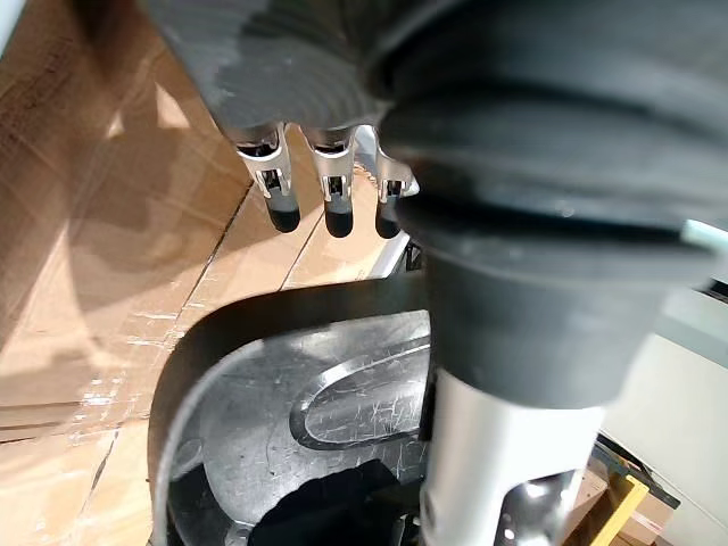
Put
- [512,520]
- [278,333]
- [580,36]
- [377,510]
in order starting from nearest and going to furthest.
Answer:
1. [580,36]
2. [512,520]
3. [278,333]
4. [377,510]

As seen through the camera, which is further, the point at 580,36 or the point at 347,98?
the point at 347,98

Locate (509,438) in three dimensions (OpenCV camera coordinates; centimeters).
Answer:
(2.5, 2.8, 6.1)

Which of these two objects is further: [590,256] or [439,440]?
[439,440]

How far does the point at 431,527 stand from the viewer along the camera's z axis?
0.254ft

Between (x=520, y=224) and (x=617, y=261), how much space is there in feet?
0.05

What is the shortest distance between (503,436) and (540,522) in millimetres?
24

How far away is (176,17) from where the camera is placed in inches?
2.29

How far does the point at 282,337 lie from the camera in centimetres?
9.4

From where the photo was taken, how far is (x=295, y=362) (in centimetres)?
12.0

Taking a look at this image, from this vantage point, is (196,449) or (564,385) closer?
(564,385)

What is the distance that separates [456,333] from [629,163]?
3.5 centimetres

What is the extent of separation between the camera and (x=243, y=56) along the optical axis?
6.8 cm

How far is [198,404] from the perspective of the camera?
0.09 meters

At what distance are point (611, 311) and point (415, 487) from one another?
10.0 centimetres

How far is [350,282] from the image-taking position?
117mm

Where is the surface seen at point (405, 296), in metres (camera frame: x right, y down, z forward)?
(0.011, 0.005, 0.115)

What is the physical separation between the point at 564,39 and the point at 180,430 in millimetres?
110

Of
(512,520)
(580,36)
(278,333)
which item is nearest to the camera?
(580,36)

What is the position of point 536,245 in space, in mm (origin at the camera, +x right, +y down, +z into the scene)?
(24, -5, 49)

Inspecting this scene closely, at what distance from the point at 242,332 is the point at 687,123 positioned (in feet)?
0.32

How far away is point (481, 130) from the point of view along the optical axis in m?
0.05

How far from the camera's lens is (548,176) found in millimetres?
47
